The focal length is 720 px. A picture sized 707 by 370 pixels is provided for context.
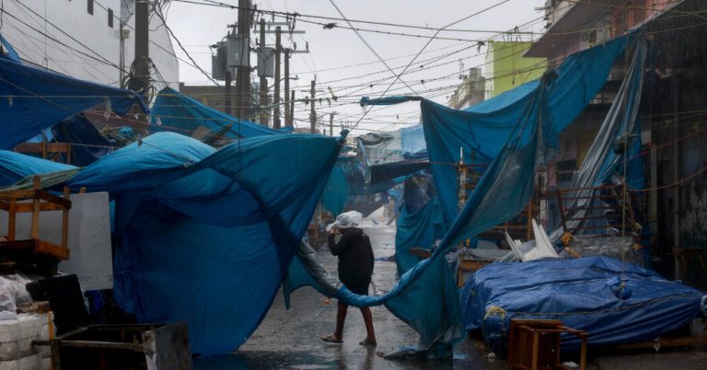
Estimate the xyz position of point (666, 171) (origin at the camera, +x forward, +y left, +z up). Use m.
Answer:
(13.18, -5.74, 0.25)

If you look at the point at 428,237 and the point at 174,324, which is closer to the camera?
the point at 174,324

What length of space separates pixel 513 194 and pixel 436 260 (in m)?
1.39

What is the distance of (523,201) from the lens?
30.1 ft

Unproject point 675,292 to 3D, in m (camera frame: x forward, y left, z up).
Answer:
(8.76, -3.93, -1.31)

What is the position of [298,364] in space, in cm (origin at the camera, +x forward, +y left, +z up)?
(820, 63, -206)

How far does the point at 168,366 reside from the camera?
5719mm

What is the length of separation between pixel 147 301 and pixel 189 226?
1030mm

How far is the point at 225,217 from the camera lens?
27.8ft

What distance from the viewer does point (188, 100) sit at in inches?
568

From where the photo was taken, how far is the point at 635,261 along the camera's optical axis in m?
11.1

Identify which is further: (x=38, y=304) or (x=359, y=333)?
(x=359, y=333)

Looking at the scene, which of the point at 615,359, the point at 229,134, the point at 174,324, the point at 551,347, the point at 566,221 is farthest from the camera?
the point at 229,134

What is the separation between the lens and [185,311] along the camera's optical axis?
883cm

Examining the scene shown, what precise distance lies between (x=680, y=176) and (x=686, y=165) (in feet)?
0.77

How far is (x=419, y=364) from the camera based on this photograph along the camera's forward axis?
827 centimetres

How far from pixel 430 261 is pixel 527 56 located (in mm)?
18503

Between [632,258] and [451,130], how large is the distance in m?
3.67

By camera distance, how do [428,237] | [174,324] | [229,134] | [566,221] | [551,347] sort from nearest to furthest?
1. [174,324]
2. [551,347]
3. [566,221]
4. [229,134]
5. [428,237]

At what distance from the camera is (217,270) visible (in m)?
8.89

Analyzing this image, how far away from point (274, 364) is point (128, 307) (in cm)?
188

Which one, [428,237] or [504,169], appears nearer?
[504,169]

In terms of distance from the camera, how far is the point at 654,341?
853 cm
